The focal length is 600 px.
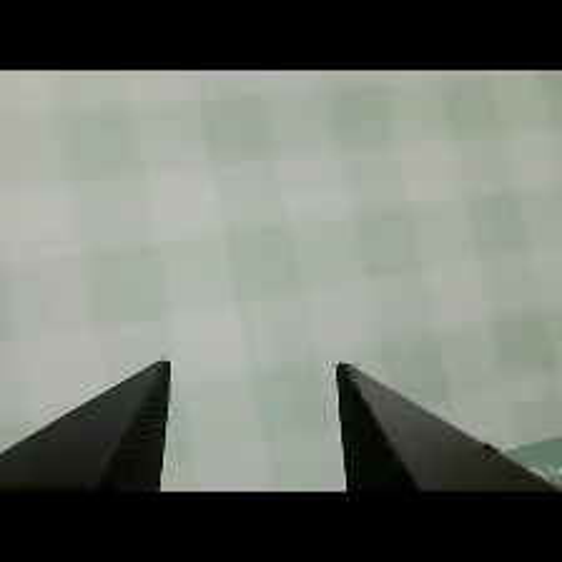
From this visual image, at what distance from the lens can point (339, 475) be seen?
34.0 cm

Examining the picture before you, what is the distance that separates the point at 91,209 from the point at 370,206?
0.162m

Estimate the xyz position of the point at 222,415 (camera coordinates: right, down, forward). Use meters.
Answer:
(-0.022, 0.068, 0.328)

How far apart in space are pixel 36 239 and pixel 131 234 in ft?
0.161

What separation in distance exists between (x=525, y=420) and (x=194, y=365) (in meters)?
0.210

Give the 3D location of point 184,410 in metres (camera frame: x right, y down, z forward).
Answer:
(-0.042, 0.064, 0.323)

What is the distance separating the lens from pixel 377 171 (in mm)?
368

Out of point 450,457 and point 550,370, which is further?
point 550,370

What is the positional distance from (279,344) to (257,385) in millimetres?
26

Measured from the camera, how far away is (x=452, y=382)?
0.365 metres

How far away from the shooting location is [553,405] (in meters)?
0.380

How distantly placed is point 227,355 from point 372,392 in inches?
9.29

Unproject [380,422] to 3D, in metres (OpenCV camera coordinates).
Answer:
(0.017, 0.019, 0.088)

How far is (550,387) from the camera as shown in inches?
15.01

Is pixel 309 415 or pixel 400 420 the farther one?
pixel 309 415

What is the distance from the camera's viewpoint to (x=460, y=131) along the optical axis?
386 millimetres

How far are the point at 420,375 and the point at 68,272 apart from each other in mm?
210

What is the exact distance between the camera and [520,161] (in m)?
0.395

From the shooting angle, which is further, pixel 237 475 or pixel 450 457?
pixel 237 475

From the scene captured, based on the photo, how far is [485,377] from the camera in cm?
37.1

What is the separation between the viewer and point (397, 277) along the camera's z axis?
1.194 feet
